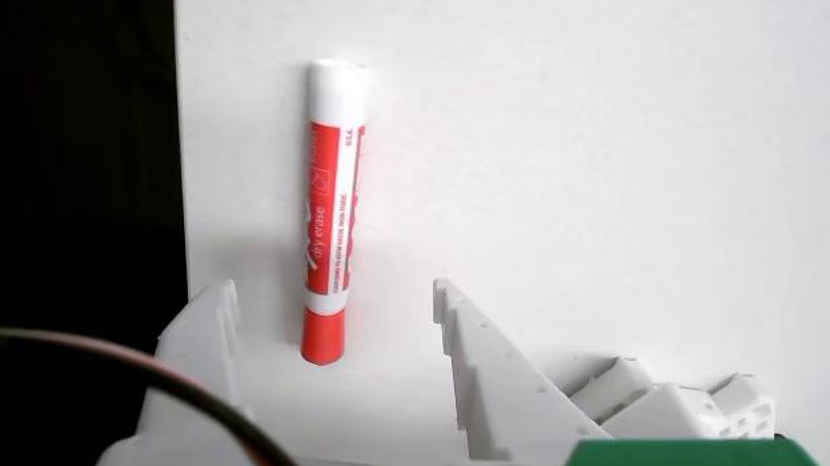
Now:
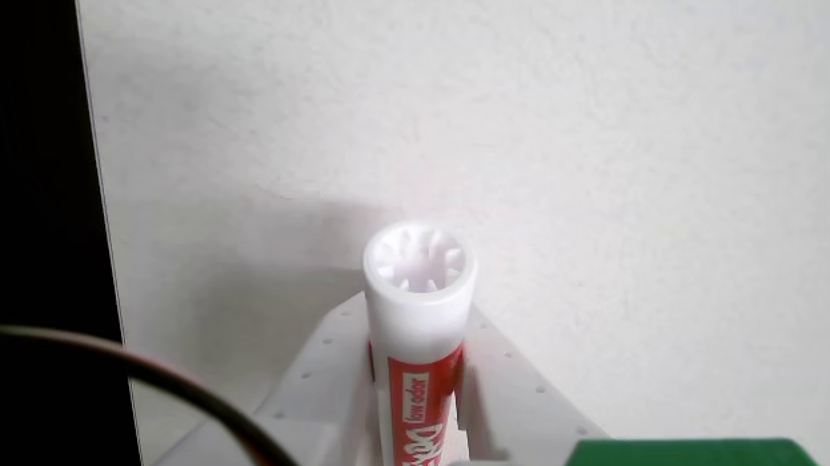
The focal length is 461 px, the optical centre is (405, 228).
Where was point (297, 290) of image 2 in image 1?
hidden
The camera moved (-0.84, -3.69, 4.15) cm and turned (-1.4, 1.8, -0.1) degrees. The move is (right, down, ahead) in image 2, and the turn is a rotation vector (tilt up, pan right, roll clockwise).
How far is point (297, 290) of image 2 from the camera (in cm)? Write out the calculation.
Same point in image 1: hidden, so can't triangulate
Depth ≈ 14.5 cm
